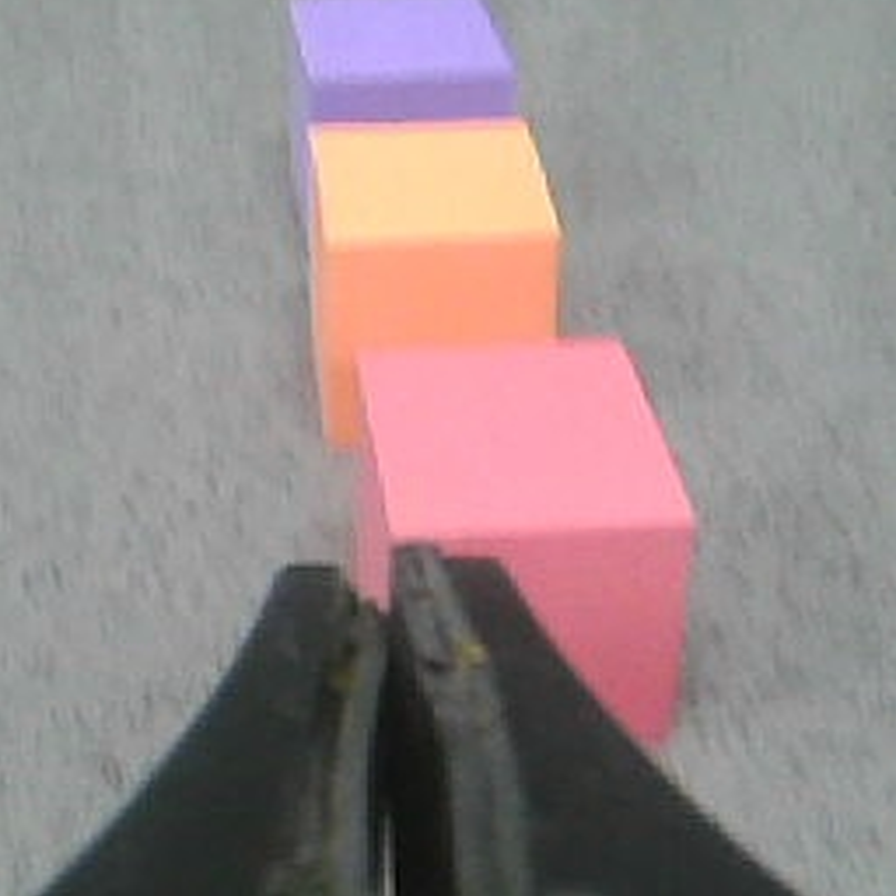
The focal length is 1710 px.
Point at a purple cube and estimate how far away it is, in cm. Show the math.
Pixel: (404, 50)
Endpoints: (295, 102), (515, 90)
Size in the image = sqrt((515 - 295)^2 + (102 - 90)^2) = 220 px
Actual size: about 6.4 cm
Depth = focal length * actual size / size in the image = 1710 * 6.4 / 220 = 49.7 cm
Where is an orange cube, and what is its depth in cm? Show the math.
Pixel: (435, 243)
Endpoints: (314, 287), (559, 278)
Size in the image = sqrt((559 - 314)^2 + (287 - 278)^2) = 245 px
Actual size: about 6.0 cm
Depth = focal length * actual size / size in the image = 1710 * 6.0 / 245 = 41.9 cm
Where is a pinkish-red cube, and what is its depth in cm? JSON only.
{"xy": [512, 453], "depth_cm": 34.3}
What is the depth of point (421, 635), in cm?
10.8
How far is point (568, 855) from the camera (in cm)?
7.9
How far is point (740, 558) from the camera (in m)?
0.409
